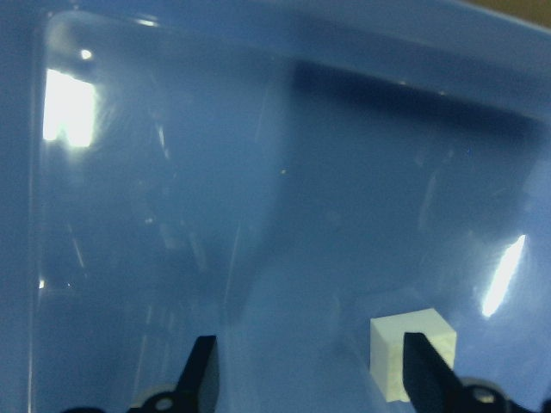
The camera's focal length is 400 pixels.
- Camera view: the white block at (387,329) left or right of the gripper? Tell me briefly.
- Hmm, right.
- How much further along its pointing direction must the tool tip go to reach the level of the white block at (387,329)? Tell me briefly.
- Something like 2.1 centimetres.
